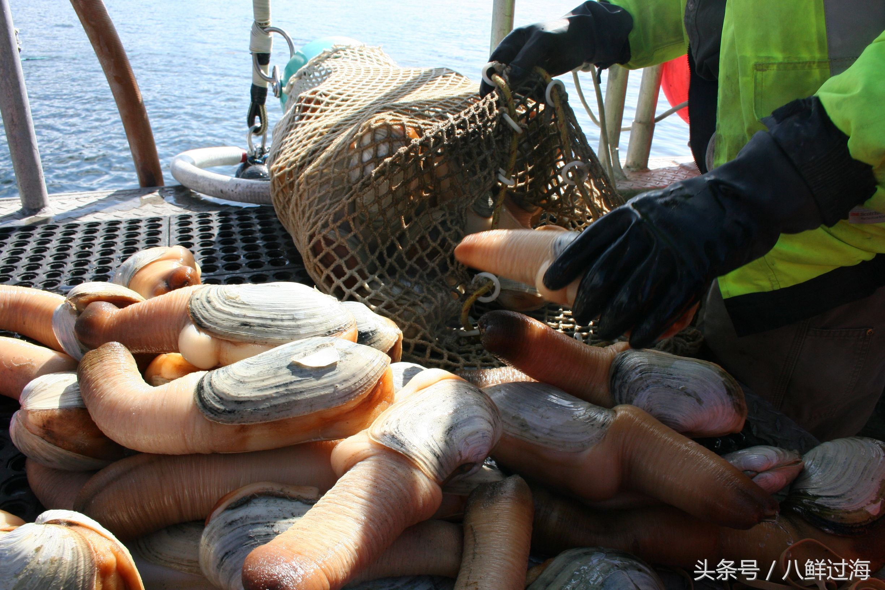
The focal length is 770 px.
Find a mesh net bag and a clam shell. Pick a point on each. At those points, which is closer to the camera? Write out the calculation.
Mesh net bag: at (421, 187), depth ≈ 109.4 cm
Clam shell: at (290, 382), depth ≈ 71.0 cm
Comparison: 71.0 < 109.4
Closer to the camera: clam shell
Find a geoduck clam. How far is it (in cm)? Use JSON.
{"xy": [240, 398], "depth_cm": 70.4}
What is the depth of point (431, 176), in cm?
109.8
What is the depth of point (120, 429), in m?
0.724
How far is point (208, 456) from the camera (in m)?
0.737
